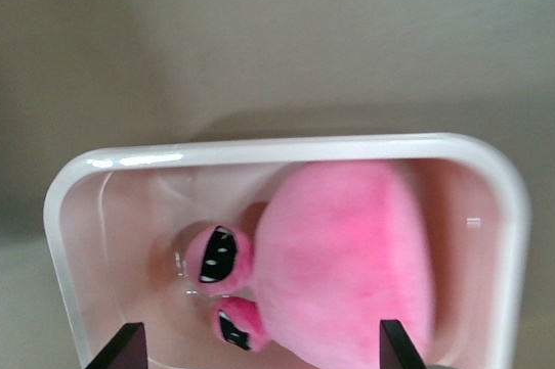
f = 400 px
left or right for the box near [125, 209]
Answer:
Left.
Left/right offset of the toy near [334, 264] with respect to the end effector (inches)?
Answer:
Right by 1.7 in.
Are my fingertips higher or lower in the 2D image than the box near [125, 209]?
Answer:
Lower.
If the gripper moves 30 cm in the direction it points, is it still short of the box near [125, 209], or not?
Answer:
No.
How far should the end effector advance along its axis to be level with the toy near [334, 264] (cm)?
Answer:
12.1 cm.
